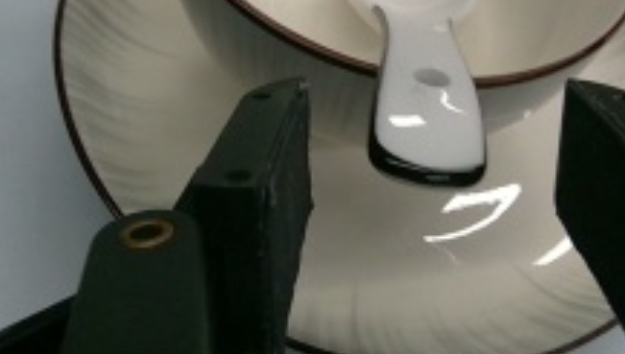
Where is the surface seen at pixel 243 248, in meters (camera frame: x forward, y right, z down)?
(0.076, -0.008, 0.008)

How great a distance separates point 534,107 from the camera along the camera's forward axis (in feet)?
0.42

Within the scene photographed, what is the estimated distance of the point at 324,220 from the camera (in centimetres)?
16.9

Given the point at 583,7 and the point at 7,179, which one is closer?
the point at 583,7

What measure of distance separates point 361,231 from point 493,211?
0.04 metres

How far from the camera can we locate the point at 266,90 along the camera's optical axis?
0.10m

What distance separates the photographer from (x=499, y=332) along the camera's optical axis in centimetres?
14.4

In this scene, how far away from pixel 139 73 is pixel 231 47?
5.5 cm

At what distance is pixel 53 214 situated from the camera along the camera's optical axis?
6.54 inches

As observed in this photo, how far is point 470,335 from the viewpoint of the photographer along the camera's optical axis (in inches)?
5.67

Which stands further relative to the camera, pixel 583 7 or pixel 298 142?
pixel 583 7

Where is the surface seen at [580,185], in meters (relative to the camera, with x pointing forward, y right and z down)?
(0.091, 0.040, 0.001)

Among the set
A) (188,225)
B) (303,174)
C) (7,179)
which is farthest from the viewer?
(7,179)

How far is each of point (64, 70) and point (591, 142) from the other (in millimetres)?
117

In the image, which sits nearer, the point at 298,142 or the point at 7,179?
the point at 298,142

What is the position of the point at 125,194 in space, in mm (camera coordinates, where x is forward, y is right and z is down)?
(142, -41, 3)

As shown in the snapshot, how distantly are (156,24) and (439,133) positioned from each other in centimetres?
11.8

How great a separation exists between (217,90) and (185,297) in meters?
0.12

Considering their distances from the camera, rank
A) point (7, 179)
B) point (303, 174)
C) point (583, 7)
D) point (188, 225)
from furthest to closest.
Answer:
point (7, 179)
point (583, 7)
point (303, 174)
point (188, 225)

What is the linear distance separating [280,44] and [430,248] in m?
0.09

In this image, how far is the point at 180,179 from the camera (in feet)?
0.54

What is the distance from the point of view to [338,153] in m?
0.18

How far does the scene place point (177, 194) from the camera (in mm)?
160
